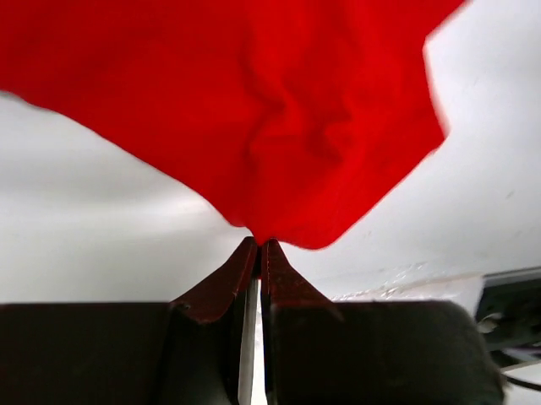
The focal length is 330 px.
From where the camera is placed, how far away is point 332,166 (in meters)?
0.205

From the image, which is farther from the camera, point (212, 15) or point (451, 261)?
point (451, 261)

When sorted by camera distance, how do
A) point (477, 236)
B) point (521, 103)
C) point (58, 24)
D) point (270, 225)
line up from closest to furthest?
point (58, 24) < point (270, 225) < point (521, 103) < point (477, 236)

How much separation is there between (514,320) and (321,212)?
10.19 inches

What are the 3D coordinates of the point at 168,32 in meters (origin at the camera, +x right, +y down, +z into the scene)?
(-0.051, -0.086, 0.161)

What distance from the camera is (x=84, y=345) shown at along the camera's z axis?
31mm

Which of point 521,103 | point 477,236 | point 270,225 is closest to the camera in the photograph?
point 270,225

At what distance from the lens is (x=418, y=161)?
0.228 metres

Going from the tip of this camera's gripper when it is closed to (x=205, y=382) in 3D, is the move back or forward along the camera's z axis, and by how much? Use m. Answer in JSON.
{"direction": "back", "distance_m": 0.094}

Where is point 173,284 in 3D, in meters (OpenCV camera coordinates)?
(-0.064, 0.050, 0.214)

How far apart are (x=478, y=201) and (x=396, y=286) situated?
92 mm

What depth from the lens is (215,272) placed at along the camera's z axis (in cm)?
10.0

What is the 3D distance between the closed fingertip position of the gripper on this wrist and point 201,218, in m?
0.065

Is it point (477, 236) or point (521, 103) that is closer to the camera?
point (521, 103)

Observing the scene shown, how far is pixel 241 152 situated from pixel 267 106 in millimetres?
30

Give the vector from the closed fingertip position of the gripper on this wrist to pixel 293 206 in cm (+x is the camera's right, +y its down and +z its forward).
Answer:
(1.9, -1.7, 5.9)

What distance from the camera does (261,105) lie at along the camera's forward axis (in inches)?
7.28

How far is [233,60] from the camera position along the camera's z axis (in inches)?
6.80

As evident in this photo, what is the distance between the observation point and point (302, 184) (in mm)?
206

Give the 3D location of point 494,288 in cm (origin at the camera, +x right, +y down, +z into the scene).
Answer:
(20.4, 7.4, 30.0)

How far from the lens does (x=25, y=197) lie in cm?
17.2

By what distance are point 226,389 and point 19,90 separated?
165mm

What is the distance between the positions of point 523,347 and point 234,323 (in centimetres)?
41.2

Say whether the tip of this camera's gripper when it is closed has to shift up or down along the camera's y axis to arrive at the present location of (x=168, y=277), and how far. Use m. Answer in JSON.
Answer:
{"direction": "down", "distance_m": 0.028}

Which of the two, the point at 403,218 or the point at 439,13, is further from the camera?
the point at 403,218

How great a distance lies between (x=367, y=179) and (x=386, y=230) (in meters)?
0.047

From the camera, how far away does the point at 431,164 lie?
231mm
